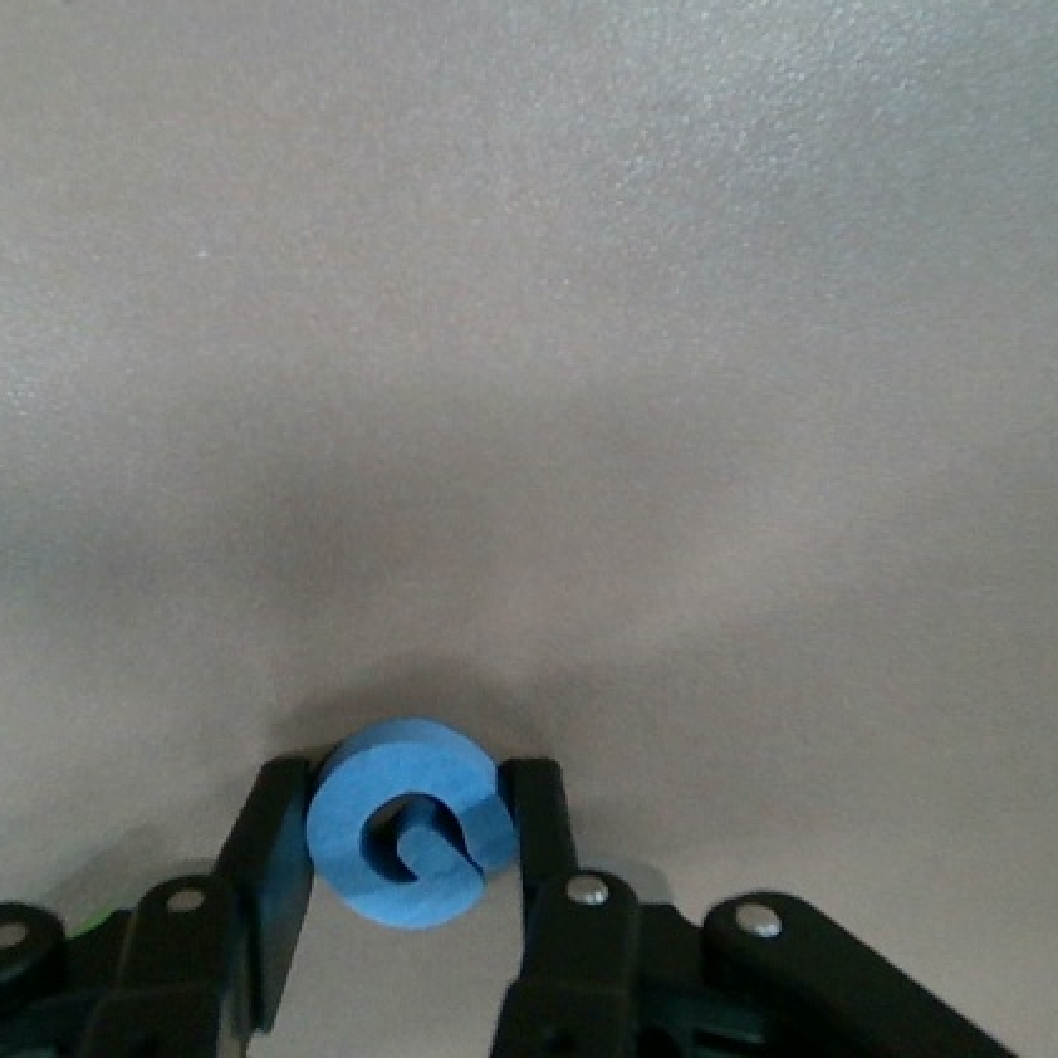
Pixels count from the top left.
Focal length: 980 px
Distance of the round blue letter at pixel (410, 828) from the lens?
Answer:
Close to 14.8cm.
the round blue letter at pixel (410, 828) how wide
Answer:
About 3.1cm across.
